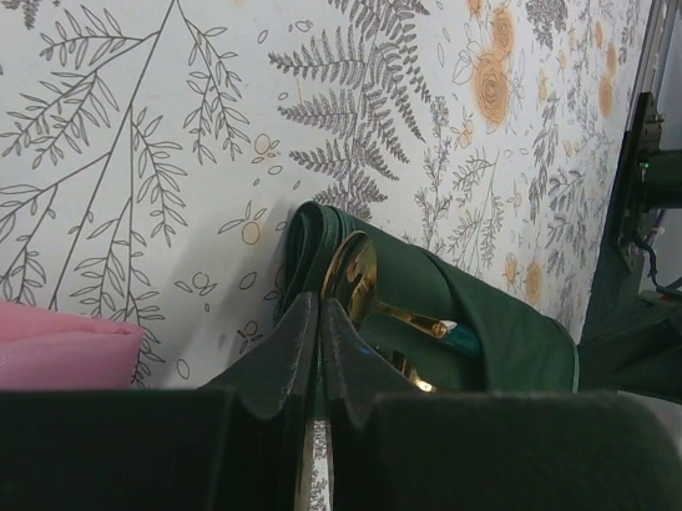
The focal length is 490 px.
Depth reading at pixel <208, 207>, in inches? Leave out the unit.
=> 6.6
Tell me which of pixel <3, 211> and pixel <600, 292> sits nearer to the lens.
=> pixel <3, 211>
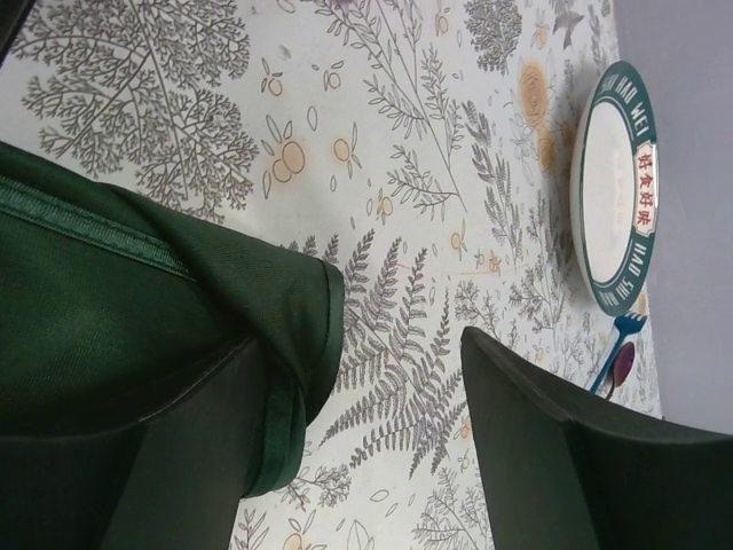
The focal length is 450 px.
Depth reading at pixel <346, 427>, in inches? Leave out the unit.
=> 7.5
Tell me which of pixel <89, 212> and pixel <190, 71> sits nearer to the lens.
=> pixel <89, 212>
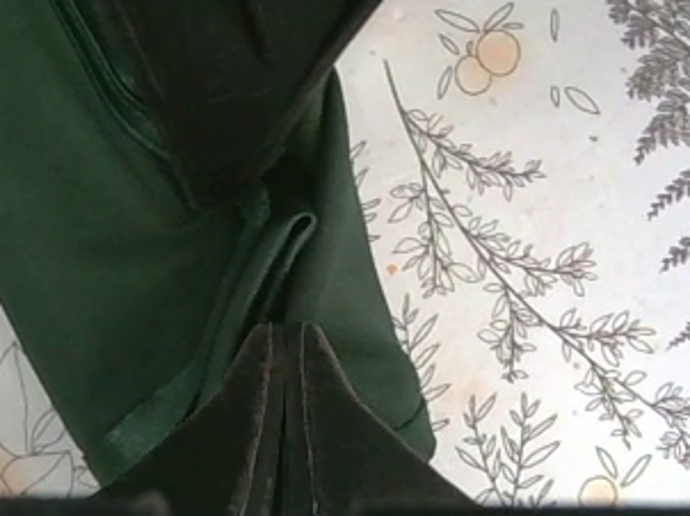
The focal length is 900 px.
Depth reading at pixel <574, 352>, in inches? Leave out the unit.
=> 8.2
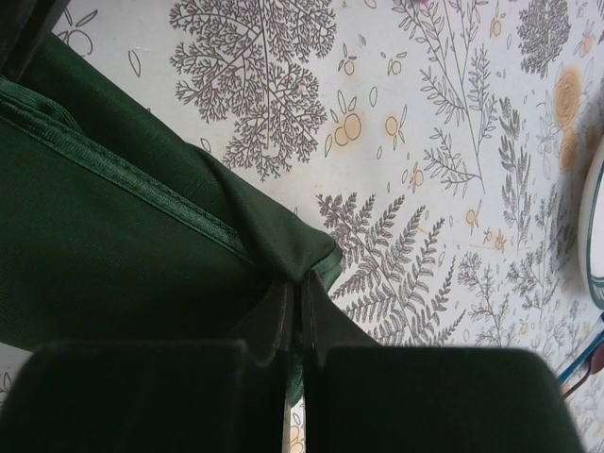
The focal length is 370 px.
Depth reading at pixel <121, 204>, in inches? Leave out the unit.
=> 4.4
